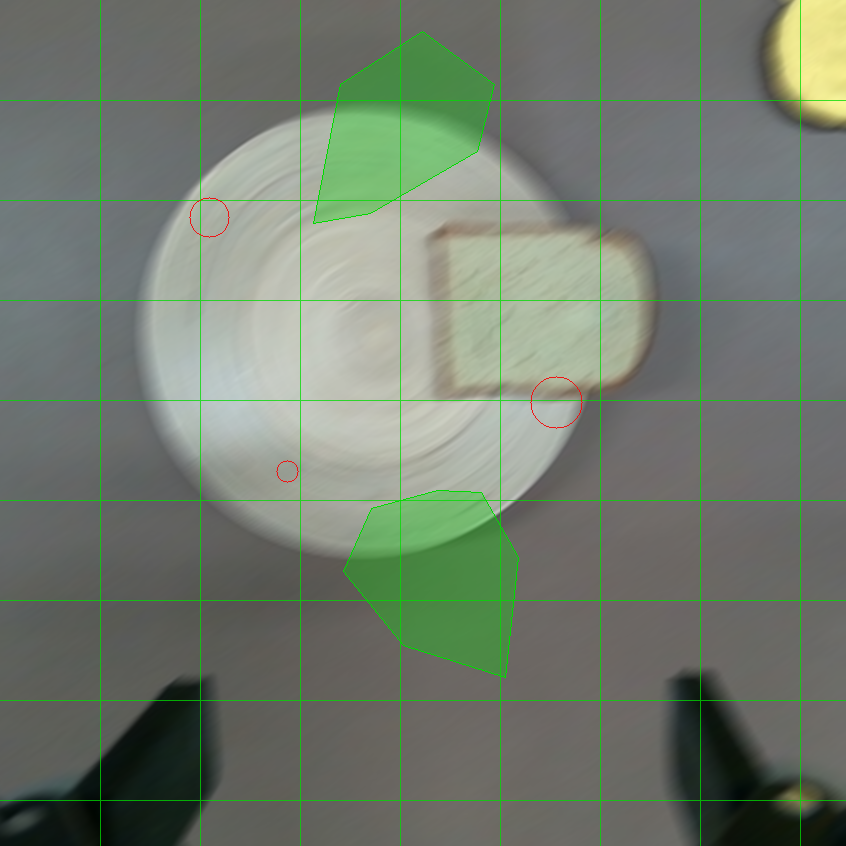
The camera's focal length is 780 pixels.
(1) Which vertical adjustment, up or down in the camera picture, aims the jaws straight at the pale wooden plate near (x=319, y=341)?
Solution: up
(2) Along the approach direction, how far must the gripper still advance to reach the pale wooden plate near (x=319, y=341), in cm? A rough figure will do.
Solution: 40 cm
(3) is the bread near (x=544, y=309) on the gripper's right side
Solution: yes
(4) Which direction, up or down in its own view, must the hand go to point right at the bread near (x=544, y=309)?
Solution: up
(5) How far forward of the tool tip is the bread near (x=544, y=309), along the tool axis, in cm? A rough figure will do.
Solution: 35 cm
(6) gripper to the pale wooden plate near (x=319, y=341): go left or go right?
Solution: left
